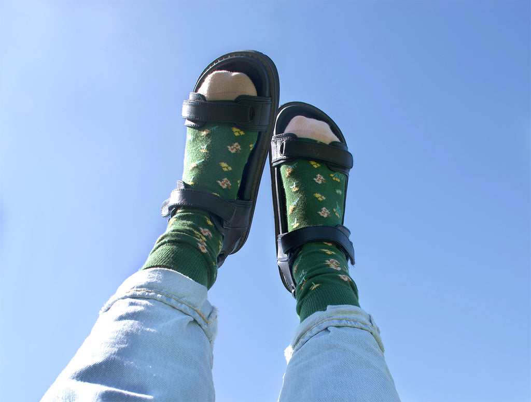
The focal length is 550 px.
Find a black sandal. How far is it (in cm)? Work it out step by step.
Location: (242, 118)
Endpoints: (218, 265), (248, 50)
Span in pixels = sqrt((248 - 218)^2 + (265 - 50)^2) = 217 px
Actual span ≈ 26.8 cm
Distance from the camera = focal length * actual span / span in pixels = 550 * 26.8 / 217 = 67.9 cm
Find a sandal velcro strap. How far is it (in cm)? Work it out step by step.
Location: (219, 212)
Endpoints: (172, 191), (245, 232)
Span in pixels = sqrt((245 - 172)^2 + (232 - 191)^2) = 84 px
Actual span ≈ 8.8 cm
Distance from the camera = focal length * actual span / span in pixels = 550 * 8.8 / 84 = 57.6 cm
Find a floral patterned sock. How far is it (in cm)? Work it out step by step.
Location: (209, 176)
Endpoints: (182, 273), (238, 72)
Span in pixels = sqrt((238 - 182)^2 + (273 - 72)^2) = 209 px
Actual span ≈ 24.2 cm
Distance from the camera = focal length * actual span / span in pixels = 550 * 24.2 / 209 = 63.7 cm
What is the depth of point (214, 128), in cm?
68.4
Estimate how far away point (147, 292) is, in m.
0.389
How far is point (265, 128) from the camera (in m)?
0.699
